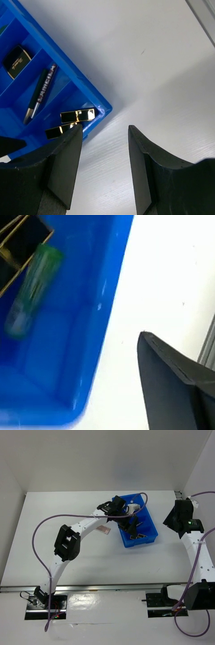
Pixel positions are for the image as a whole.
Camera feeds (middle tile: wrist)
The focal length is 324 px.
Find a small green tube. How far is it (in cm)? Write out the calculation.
Pixel: (34, 288)
Endpoints: (10, 334), (53, 247)
Apparent size = √((53 − 10)² + (334 − 247)²) = 97 px
Actual size ≈ 6.8 cm
Depth = focal length × actual size ÷ apparent size = 324 × 6.8 ÷ 97 = 22.7 cm
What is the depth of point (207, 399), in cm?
7.1
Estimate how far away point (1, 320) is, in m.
0.229
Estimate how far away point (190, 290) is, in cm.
35.3
